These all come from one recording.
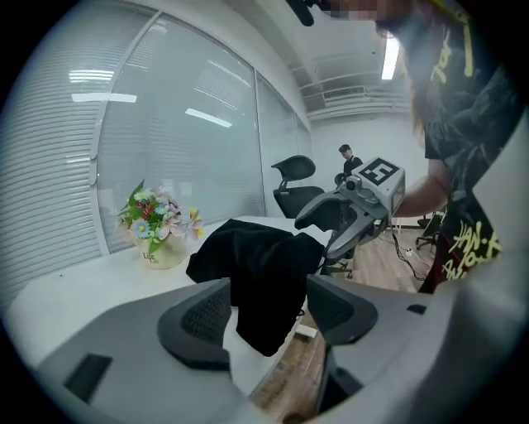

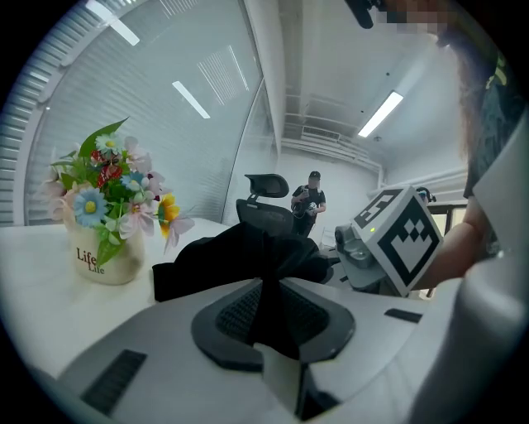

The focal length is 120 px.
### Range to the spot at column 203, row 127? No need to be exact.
2 ft

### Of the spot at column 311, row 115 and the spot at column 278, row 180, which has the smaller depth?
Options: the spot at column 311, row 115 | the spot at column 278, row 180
the spot at column 278, row 180

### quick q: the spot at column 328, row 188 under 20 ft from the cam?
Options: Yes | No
Yes

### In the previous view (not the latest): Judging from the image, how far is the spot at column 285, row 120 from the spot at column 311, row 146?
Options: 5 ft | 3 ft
5 ft

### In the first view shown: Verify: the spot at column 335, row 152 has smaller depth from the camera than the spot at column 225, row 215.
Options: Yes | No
No

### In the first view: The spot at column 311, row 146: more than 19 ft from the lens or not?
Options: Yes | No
No

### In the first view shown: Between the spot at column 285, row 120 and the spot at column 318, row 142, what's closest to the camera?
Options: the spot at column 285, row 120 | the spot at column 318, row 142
the spot at column 285, row 120

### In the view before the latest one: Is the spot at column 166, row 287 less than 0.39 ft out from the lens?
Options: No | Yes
No

